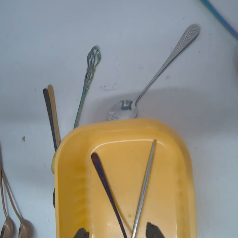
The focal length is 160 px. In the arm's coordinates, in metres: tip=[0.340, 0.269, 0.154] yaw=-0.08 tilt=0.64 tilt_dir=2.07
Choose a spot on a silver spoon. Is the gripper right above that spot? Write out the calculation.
Silver spoon: at (144, 185)
Where the gripper would land: (107, 233)
Offset right in the image: about 0.001 m
Offset up in the image: about 0.002 m
Image right, in the arm's axes = (cos(yaw), sin(yaw)) = (cos(-0.08), sin(-0.08)) = (0.997, -0.080)
Image up, in the arm's axes = (-sin(yaw), cos(yaw)) = (0.080, 0.997)
Move = offset right * image right + offset up * image up = 0.001 * (0.997, -0.080) + 0.002 * (0.080, 0.997) = (0.001, 0.002) m
Goal = tip + move = (0.340, 0.269) + (0.001, 0.002) = (0.341, 0.271) m
Length of the move = sqrt(0.001^2 + 0.002^2) = 0.002 m
Lined up (within 0.02 m)? 0.002 < 0.02, so yes
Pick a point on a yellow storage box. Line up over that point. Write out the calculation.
Yellow storage box: at (73, 180)
Where the gripper would land: (107, 233)
Offset right in the image: about -0.096 m
Offset up in the image: about 0.006 m
Image right, in the arm's axes = (cos(yaw), sin(yaw)) = (cos(-0.08), sin(-0.08)) = (0.997, -0.080)
Image up, in the arm's axes = (-sin(yaw), cos(yaw)) = (0.080, 0.997)
Move = offset right * image right + offset up * image up = -0.096 * (0.997, -0.080) + 0.006 * (0.080, 0.997) = (-0.095, 0.014) m
Goal = tip + move = (0.340, 0.269) + (-0.095, 0.014) = (0.245, 0.283) m
Length of the move = sqrt((-0.095)^2 + 0.014^2) = 0.096 m
Lined up to begin with (within 0.02 m)? 0.096 >= 0.02, so no
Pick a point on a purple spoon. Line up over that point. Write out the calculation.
Purple spoon: at (108, 188)
Where the gripper would land: (107, 233)
Offset right in the image: about -0.053 m
Offset up in the image: about -0.006 m (as if seen from straight overhead; perspective puts the point's pixel above the landing spot)
Image right, in the arm's axes = (cos(yaw), sin(yaw)) = (cos(-0.08), sin(-0.08)) = (0.997, -0.080)
Image up, in the arm's axes = (-sin(yaw), cos(yaw)) = (0.080, 0.997)
Move = offset right * image right + offset up * image up = -0.053 * (0.997, -0.080) + (-0.006) * (0.080, 0.997) = (-0.053, -0.002) m
Goal = tip + move = (0.340, 0.269) + (-0.053, -0.002) = (0.287, 0.267) m
Length of the move = sqrt((-0.053)^2 + (-0.002)^2) = 0.053 m
Lined up to begin with (within 0.02 m)? 0.053 >= 0.02, so no
